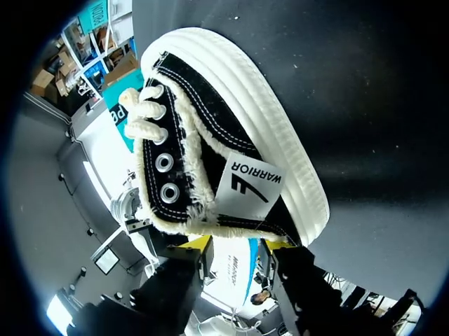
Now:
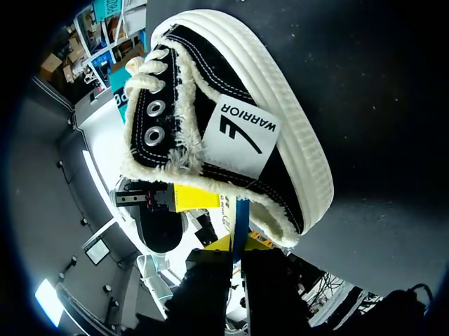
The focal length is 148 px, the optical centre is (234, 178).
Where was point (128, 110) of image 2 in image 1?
[135, 165]
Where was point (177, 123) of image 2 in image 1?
[188, 180]
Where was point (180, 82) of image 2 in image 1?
[184, 134]
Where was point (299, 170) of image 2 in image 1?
[300, 209]
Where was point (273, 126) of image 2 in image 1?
[278, 178]
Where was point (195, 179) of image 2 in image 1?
[213, 230]
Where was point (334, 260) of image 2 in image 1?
[335, 266]
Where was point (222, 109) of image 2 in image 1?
[233, 167]
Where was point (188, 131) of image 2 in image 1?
[201, 189]
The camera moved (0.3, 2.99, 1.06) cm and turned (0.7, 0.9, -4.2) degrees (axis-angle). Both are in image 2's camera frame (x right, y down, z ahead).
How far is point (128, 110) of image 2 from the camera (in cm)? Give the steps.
Same point in image 1: (135, 165)
Lens distortion: too large to triangulate
Depth by eye ≈ 6.6 cm
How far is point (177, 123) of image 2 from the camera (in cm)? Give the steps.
Same point in image 1: (188, 180)
Lens distortion: too large to triangulate
Depth by eye ≈ 7.1 cm
